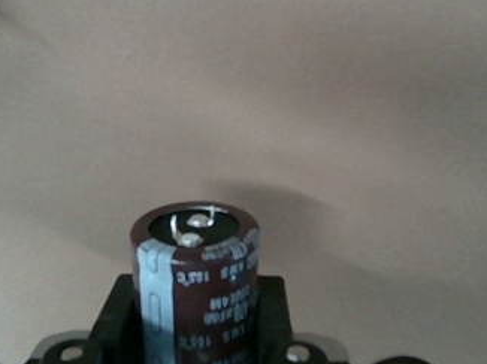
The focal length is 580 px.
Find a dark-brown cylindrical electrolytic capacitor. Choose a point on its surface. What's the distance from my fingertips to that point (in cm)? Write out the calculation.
Where the fingertips would meet: at (198, 329), depth: about 16.4 cm
Dark-brown cylindrical electrolytic capacitor: at (194, 315), depth: about 12.7 cm
Forward = object depth - fingertip depth = 12.7 - 16.4 = -3.7 cm
Right of the fingertips: about 0.2 cm
Down from the fingertips: about -1.7 cm
Straight-line distance = sqrt(forward^2 + right^2 + down^2) = sqrt((-3.7)^2 + 0.2^2 + (-1.7)^2) = 4.1 cm
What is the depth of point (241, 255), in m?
0.128
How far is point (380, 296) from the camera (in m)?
0.179
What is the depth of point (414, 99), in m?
0.157
